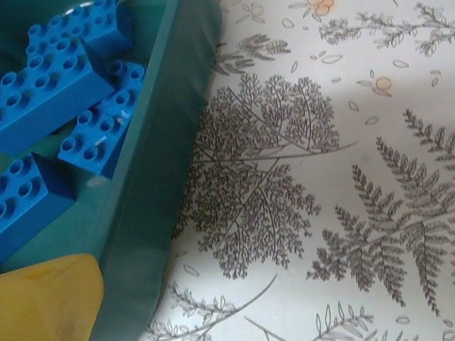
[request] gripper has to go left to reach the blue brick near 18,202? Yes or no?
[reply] yes
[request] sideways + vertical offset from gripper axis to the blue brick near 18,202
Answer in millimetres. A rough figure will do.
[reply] 134 mm to the left, then 41 mm down
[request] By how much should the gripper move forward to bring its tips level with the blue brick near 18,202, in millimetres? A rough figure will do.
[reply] 84 mm
